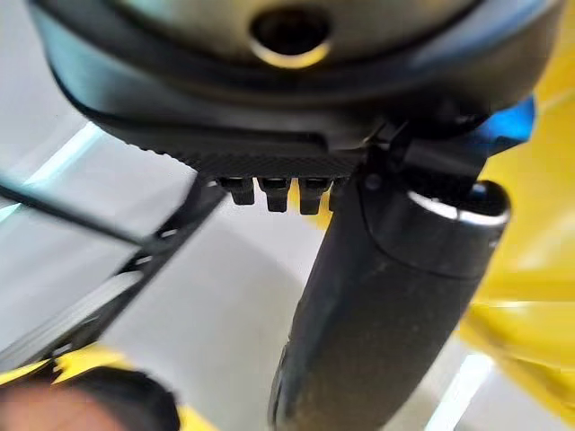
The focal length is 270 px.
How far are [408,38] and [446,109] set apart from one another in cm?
1.6

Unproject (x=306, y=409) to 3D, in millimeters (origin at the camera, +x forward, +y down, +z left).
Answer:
(92, 62, -2)

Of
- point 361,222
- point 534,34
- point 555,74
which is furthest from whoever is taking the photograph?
point 555,74

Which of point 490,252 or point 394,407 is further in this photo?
point 394,407

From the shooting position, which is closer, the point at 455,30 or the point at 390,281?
the point at 455,30

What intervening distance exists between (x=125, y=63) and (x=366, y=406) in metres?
0.108

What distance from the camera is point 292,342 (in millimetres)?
93

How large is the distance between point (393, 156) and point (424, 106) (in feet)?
0.037

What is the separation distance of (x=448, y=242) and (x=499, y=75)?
0.109 feet

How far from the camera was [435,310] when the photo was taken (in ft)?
0.225

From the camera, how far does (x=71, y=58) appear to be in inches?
1.84

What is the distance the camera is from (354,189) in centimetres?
6.6

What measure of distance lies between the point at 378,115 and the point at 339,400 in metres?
0.087

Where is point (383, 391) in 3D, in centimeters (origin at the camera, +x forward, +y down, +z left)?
(8.4, 5.1, -2.5)

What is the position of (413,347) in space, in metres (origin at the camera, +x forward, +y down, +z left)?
(0.075, 0.033, -0.031)

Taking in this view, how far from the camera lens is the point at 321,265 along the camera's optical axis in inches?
3.11

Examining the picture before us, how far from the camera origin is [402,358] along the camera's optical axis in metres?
0.077

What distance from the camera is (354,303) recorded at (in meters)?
0.073

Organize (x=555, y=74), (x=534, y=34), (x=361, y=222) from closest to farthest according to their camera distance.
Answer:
(x=534, y=34), (x=361, y=222), (x=555, y=74)

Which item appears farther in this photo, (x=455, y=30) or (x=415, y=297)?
(x=415, y=297)

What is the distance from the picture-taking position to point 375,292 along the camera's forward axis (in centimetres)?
7.0

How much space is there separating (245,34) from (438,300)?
0.070 meters

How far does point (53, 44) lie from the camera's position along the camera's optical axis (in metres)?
0.045
